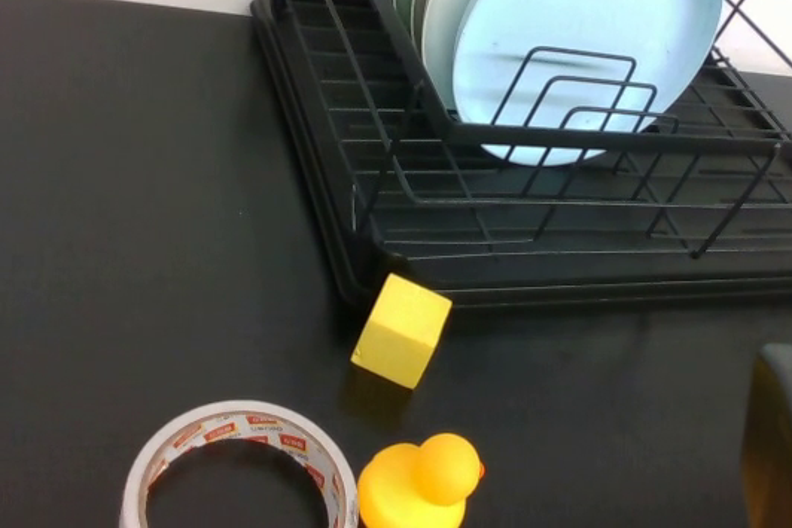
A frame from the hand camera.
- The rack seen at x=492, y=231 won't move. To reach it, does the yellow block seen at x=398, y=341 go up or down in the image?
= up
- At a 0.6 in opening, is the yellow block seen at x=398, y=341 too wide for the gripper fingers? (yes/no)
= Yes.
